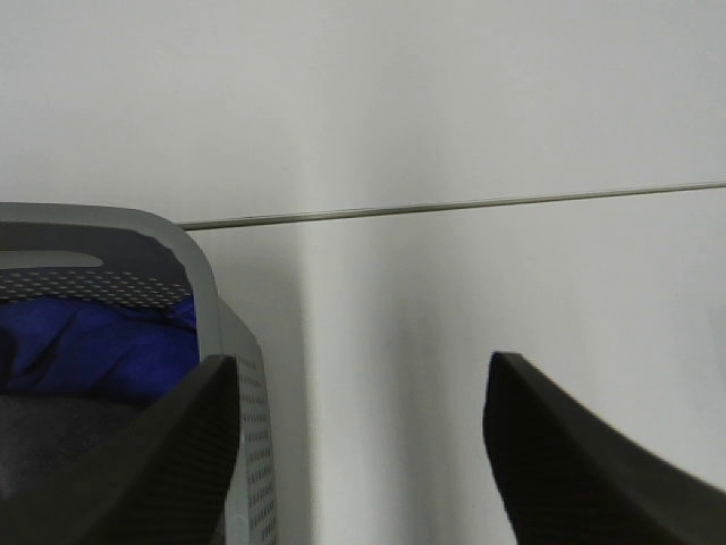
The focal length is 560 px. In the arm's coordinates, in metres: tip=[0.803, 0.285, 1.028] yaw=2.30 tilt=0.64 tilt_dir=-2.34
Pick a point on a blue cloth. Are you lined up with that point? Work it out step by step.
Blue cloth: at (64, 346)
Spot straight below the gripper: (370, 402)
Offset right in the picture ≈ -0.190 m
Offset up in the picture ≈ 0.032 m
Picture right, in the arm's axes = (cos(yaw), sin(yaw)) = (cos(2.30), sin(2.30)) = (-0.666, 0.746)
Picture up, in the arm's axes = (-sin(yaw), cos(yaw)) = (-0.746, -0.666)
Move = offset right * picture right + offset up * picture up = -0.190 * (-0.666, 0.746) + 0.032 * (-0.746, -0.666) = (0.103, -0.163) m
Target = tip + move = (0.803, 0.285) + (0.103, -0.163) = (0.906, 0.122) m
Length of the move = sqrt(0.103^2 + (-0.163)^2) = 0.193 m
Lined up (within 0.02 m)? 0.193 >= 0.02, so no
